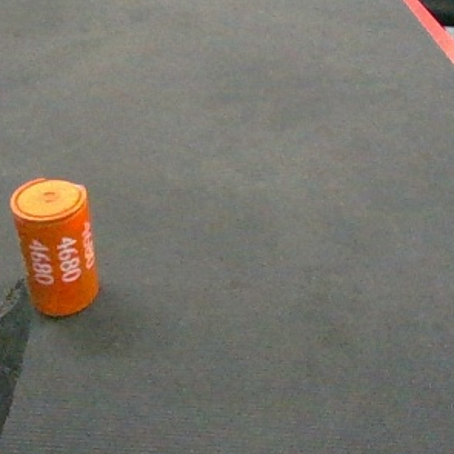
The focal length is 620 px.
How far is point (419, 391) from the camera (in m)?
0.359
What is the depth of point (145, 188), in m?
0.539
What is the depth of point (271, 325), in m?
0.400
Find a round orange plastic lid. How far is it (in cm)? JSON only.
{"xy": [42, 199], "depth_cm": 37.6}
